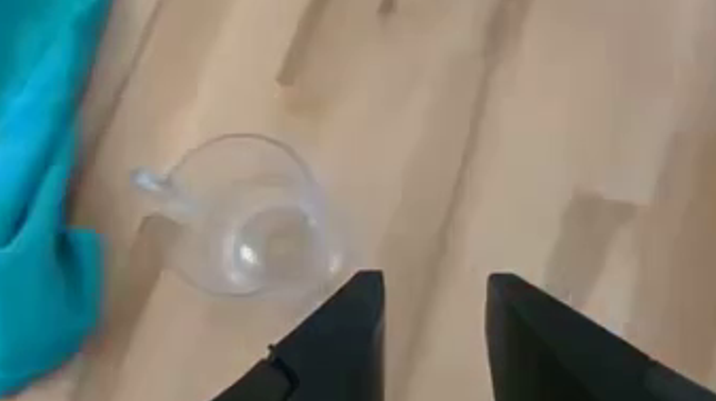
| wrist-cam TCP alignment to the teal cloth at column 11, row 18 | Left by 23.6 cm, then up by 0.6 cm |
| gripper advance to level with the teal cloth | 33.6 cm |
